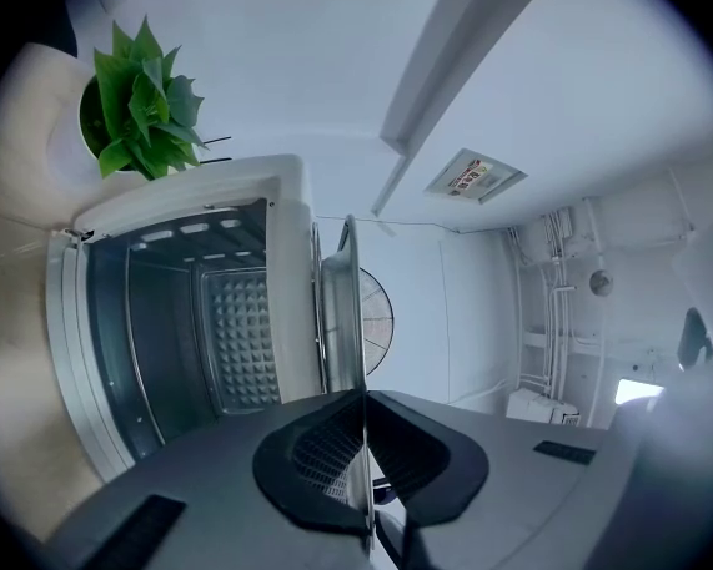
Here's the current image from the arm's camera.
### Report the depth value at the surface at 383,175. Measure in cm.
107.1cm

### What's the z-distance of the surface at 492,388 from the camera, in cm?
160.5cm

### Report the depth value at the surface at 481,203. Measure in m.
1.282m

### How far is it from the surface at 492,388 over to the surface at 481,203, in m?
1.897m

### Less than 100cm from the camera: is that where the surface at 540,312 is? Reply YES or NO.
NO

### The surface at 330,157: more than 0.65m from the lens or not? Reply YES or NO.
YES

